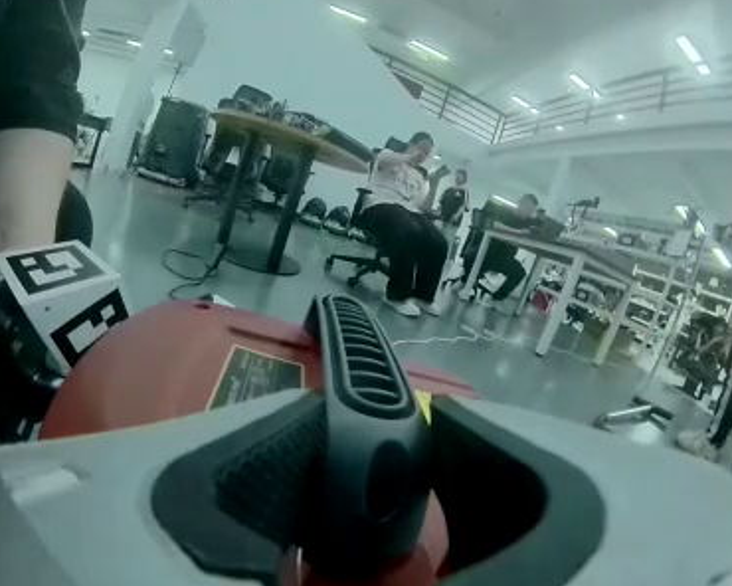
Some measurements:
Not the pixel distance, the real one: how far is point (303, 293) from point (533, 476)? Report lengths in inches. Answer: That's roughly 57.0 inches.
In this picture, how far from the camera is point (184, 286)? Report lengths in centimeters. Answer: Point (184, 286) sits about 107.1 centimeters away.
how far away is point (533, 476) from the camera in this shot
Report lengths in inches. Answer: I'd say 3.1 inches.
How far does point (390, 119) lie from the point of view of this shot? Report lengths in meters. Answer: 3.819 meters.
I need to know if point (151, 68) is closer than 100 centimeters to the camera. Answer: no
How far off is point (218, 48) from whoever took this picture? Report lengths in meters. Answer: I'd estimate 2.867 meters.
